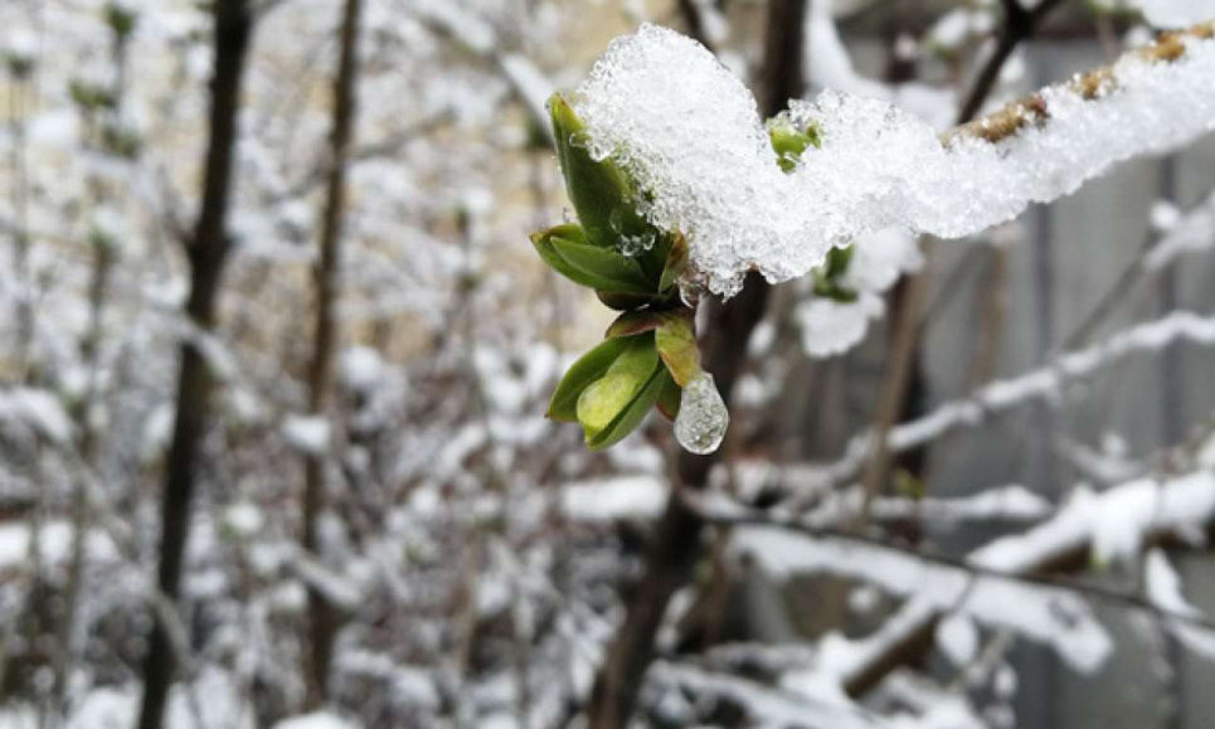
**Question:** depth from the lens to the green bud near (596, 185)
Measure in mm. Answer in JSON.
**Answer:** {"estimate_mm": 126}

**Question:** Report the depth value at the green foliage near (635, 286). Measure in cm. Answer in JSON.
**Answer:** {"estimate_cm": 13.4}

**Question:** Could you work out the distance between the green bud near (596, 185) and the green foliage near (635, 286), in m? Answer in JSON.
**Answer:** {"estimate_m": 0.013}

